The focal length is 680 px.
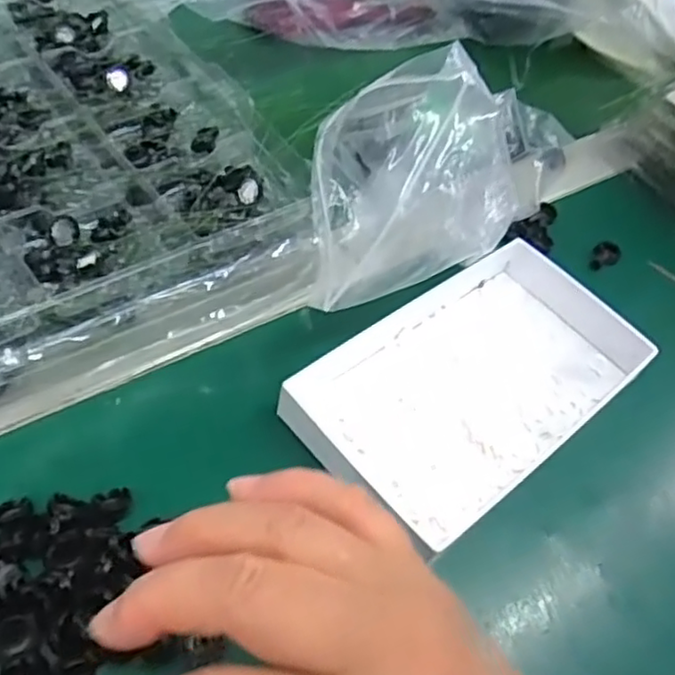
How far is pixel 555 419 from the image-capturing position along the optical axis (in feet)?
1.140

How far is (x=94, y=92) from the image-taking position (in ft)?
1.286

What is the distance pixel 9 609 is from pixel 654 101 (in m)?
0.475

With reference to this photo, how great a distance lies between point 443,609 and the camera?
0.175m

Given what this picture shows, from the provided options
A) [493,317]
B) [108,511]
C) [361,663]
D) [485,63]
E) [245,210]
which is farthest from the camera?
[485,63]

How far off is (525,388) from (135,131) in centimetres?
25.0

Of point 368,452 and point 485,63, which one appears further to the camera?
point 485,63

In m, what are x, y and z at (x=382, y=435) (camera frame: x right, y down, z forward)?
(0.021, 0.046, 0.323)

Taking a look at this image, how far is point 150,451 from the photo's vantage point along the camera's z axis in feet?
1.021

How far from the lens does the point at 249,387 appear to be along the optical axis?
1.096 feet

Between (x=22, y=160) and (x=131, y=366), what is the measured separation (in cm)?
12.4

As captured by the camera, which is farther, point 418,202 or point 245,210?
point 245,210

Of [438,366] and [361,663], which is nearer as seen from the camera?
[361,663]

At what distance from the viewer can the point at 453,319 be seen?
14.83 inches

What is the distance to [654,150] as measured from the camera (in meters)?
0.470

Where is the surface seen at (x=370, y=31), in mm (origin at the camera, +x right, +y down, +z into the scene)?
(28, -252, 564)

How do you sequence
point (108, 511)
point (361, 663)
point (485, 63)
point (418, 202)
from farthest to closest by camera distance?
point (485, 63) > point (418, 202) > point (108, 511) > point (361, 663)

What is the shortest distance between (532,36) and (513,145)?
0.657ft

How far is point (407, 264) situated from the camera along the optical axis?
332 mm

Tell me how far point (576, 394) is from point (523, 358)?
0.034m

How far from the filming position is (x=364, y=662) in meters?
0.150

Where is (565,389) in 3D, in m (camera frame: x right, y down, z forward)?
(0.121, 0.028, 0.365)
